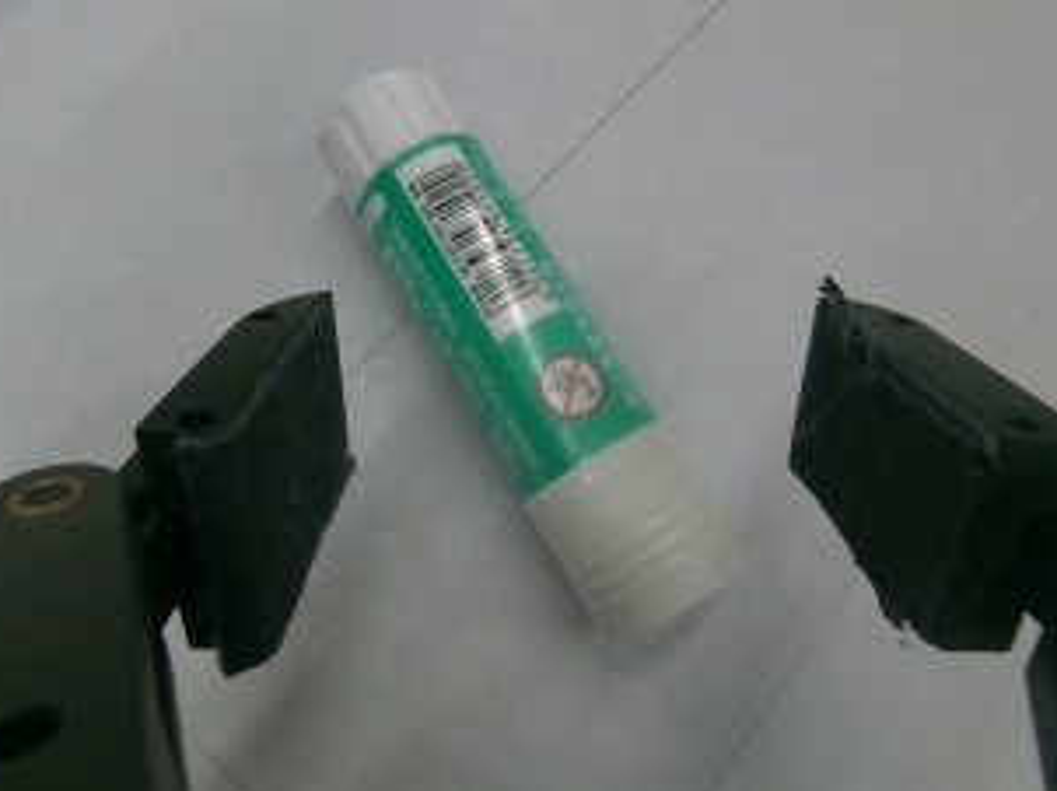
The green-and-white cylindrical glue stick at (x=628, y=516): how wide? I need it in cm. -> approximately 2.1 centimeters
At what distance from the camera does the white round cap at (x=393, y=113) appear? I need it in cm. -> approximately 12.0 centimeters
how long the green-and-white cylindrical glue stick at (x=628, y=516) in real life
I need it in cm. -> approximately 9.4 centimeters
